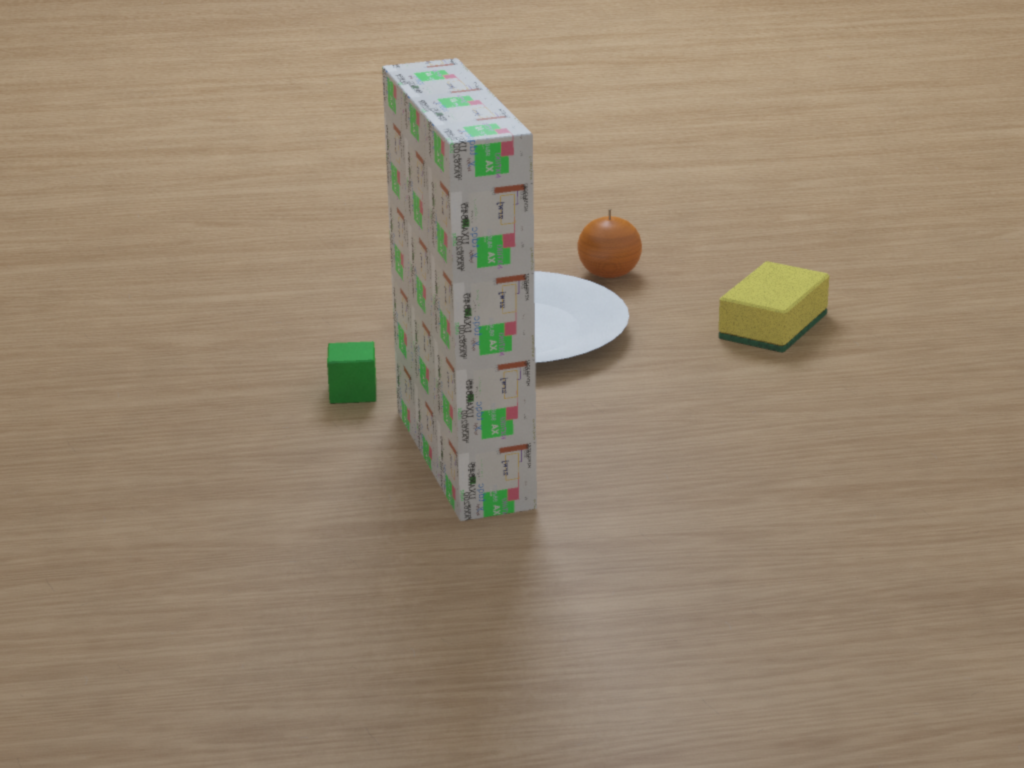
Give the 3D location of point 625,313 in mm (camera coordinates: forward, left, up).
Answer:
(1776, -102, 63)

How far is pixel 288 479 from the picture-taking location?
1.540 meters

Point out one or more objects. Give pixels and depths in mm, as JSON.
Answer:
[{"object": "box", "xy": [463, 283], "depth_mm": 1394}]

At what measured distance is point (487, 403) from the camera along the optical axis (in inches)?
56.71

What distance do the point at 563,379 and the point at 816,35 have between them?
3.620 ft

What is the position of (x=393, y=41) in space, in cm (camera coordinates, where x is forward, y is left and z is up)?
(263.5, 15.8, 45.6)

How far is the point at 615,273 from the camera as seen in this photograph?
6.147ft

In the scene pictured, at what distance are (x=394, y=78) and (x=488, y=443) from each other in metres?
0.283

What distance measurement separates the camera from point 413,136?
4.739 ft

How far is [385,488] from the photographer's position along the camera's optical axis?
1524mm

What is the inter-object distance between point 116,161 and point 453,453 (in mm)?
904

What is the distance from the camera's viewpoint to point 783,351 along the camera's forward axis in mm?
1734

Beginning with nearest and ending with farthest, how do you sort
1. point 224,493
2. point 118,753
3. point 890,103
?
point 118,753 < point 224,493 < point 890,103

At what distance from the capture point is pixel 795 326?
1744mm

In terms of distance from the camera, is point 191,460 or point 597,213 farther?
point 597,213

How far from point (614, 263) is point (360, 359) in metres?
0.326

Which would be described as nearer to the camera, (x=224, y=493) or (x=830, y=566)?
(x=830, y=566)

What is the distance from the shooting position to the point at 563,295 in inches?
72.12
